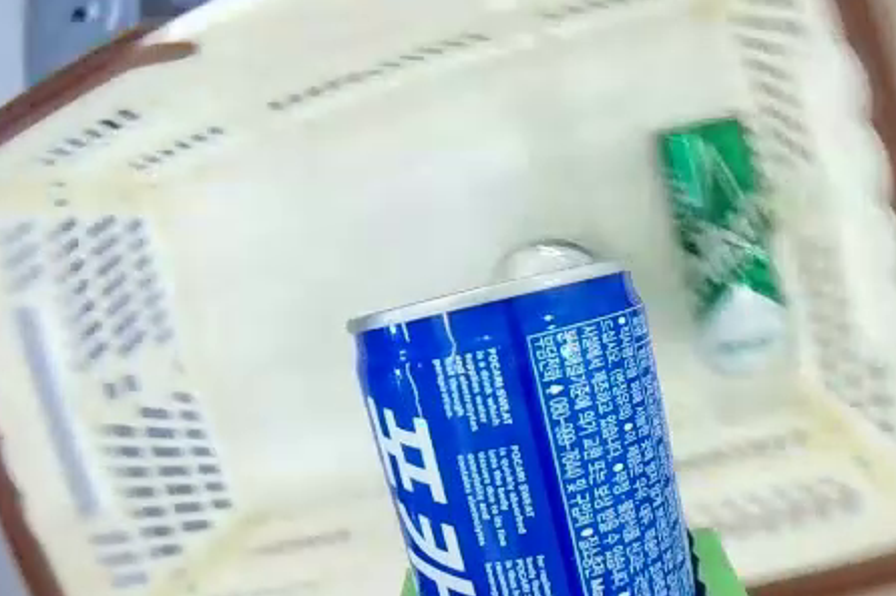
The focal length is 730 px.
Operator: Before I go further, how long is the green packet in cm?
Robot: 12.6
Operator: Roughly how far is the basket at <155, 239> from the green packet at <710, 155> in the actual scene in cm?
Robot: 33.7
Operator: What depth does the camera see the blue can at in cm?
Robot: 10.7
